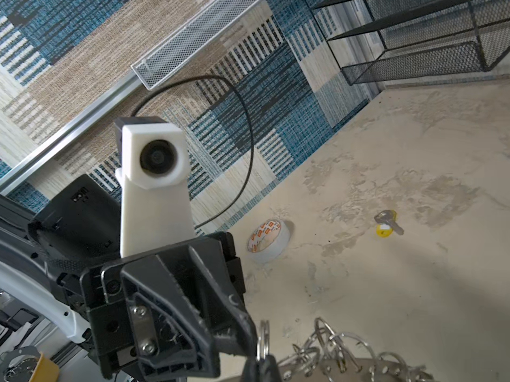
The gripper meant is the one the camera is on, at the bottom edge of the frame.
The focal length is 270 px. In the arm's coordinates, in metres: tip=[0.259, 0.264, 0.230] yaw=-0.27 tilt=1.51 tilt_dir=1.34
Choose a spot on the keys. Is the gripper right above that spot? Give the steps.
Keys: at (386, 224)
Going straight down, the gripper lands: below the picture
Gap right in the picture ≈ 0.084 m
Gap up in the picture ≈ 0.277 m
Picture right, in the arm's axes = (cos(yaw), sin(yaw)) = (cos(-0.27), sin(-0.27)) = (0.964, -0.267)
Picture up, in the arm's axes = (-sin(yaw), cos(yaw)) = (0.267, 0.964)
Move = gap right × picture right + gap up × picture up = 0.084 × (0.964, -0.267) + 0.277 × (0.267, 0.964) = (0.155, 0.245) m
New position = tip + move = (0.259, 0.264) + (0.155, 0.245) = (0.414, 0.509) m
Distance to move = √(0.155² + 0.245²) = 0.290 m
Lined up (within 0.02 m)? 0.290 ≥ 0.02, so no
